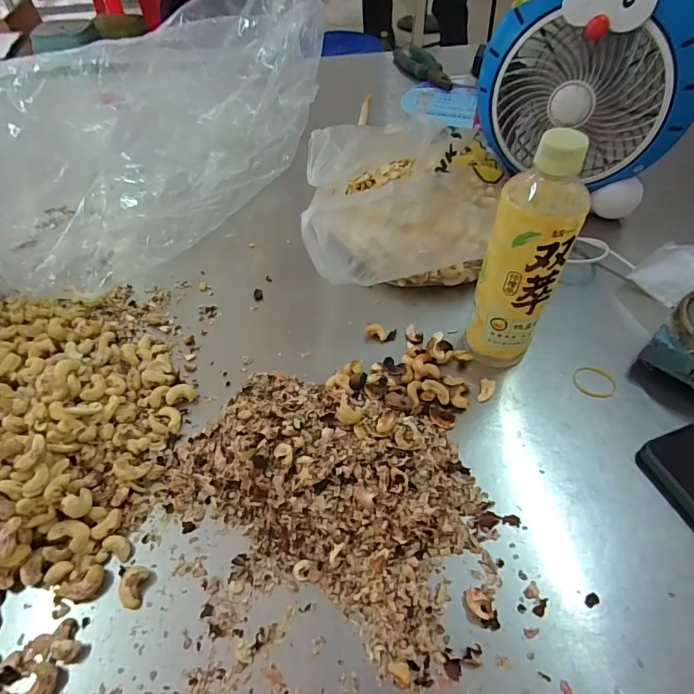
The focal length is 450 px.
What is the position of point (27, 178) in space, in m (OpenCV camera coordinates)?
(-0.426, -0.225, 0.603)

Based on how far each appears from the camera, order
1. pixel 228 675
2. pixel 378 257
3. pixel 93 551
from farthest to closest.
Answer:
pixel 378 257 > pixel 93 551 > pixel 228 675

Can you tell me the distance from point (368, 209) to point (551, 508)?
0.38 metres

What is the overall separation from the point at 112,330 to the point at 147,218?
202 millimetres

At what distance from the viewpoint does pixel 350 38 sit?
177.7cm

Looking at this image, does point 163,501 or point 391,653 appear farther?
point 163,501

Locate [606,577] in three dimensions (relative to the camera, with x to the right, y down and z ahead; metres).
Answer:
(0.184, 0.163, 0.321)

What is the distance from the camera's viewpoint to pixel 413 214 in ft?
1.68

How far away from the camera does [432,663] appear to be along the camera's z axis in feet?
0.96

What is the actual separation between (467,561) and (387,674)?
0.09 metres

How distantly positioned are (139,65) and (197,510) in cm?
64.1

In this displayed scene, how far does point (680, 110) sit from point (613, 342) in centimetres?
26.0

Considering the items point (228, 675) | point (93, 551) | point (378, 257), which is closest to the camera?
point (228, 675)

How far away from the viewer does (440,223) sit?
0.51 meters

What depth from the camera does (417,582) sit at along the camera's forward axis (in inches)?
12.54

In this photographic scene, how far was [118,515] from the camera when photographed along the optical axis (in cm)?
35.1

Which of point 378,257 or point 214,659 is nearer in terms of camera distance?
point 214,659

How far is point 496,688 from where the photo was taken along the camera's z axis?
0.934 feet

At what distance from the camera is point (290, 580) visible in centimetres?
32.6

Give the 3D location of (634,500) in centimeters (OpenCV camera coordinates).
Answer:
(22.7, 12.1, 35.8)

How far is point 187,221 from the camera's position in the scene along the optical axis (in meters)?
0.61

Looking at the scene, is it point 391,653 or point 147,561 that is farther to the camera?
point 147,561

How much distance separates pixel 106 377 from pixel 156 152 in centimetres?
37.1
